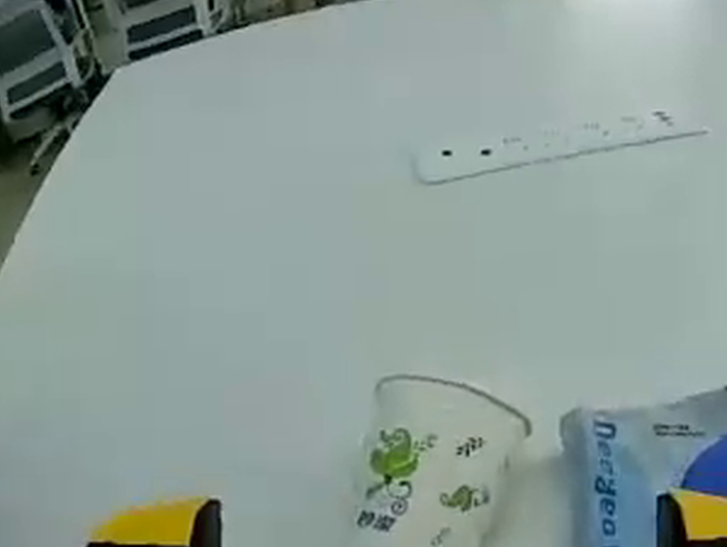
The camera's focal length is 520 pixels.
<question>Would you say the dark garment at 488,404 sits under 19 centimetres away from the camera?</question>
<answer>not in this picture</answer>
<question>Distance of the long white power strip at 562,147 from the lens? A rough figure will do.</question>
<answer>approx. 42 centimetres</answer>
